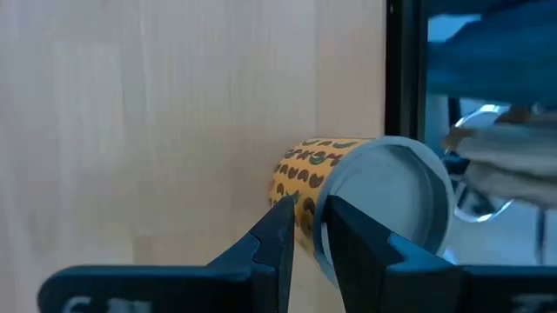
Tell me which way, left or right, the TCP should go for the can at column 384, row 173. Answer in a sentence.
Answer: To grasp the can at column 384, row 173, the jaws have to slide right.
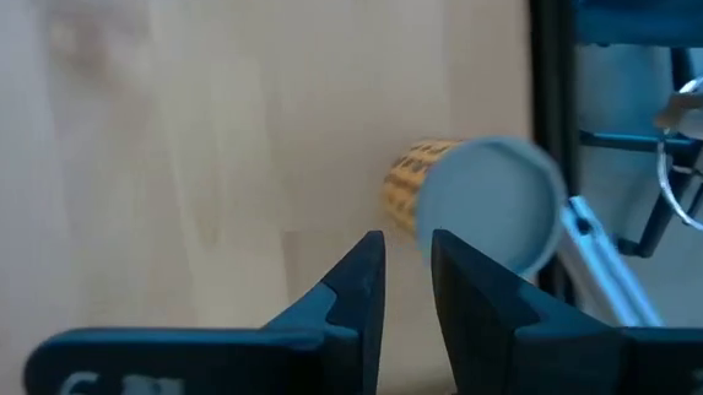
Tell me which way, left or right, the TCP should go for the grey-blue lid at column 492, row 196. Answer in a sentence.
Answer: To grasp the grey-blue lid at column 492, row 196, the jaws have to slide right.
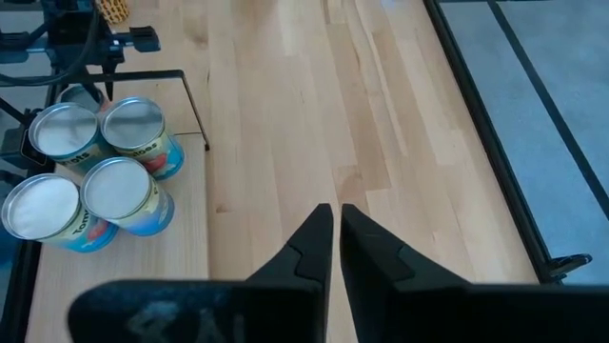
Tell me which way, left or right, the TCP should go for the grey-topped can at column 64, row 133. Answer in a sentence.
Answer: To grasp the grey-topped can at column 64, row 133, the jaws have to slide left.
